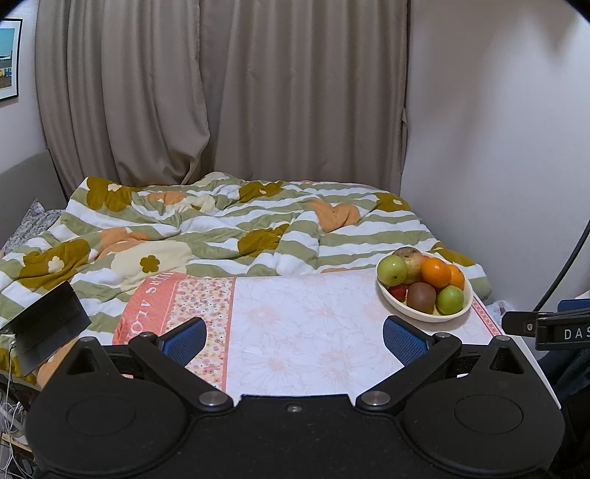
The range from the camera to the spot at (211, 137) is 134 cm.
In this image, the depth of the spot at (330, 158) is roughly 153 cm.
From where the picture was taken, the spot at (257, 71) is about 120 cm away.
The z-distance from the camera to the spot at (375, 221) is 109 cm.
